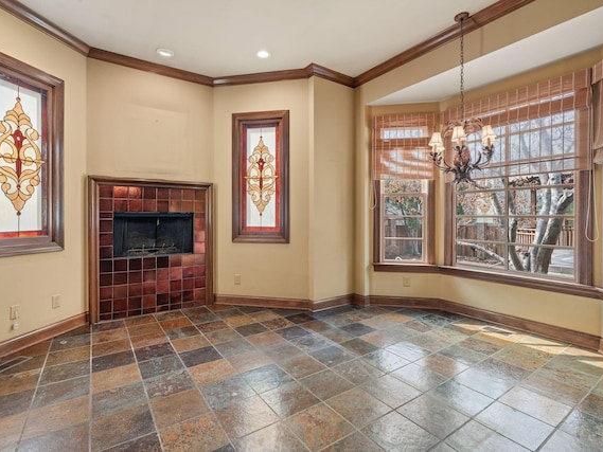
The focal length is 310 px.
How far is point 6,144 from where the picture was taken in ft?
9.23

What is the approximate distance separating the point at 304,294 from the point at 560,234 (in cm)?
284

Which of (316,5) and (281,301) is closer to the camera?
(316,5)

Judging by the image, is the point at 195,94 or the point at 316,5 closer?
the point at 316,5

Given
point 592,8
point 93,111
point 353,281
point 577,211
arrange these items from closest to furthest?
point 592,8, point 577,211, point 93,111, point 353,281

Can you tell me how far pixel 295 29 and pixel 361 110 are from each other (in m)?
1.46

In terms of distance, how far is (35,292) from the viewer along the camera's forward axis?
302cm

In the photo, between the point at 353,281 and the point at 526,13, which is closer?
the point at 526,13

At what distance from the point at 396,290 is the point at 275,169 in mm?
2301

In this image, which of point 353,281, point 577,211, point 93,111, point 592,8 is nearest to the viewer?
point 592,8

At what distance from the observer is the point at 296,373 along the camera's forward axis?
2439mm

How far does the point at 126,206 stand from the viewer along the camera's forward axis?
146 inches

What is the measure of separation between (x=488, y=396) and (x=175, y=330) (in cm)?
288

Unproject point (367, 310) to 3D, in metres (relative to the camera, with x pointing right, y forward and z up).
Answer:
(0.84, 4.02, -1.09)

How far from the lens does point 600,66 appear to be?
2719mm

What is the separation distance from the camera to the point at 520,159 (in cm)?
331

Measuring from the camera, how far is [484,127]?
2.60 meters

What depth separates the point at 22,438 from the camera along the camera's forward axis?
1.72 metres

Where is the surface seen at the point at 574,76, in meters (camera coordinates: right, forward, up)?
(2.52, 2.89, 1.38)

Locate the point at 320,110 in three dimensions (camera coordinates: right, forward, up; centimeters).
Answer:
(24, 400, 148)

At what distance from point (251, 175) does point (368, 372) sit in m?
2.83

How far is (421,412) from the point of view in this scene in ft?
6.41

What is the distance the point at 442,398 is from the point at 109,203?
3.78m
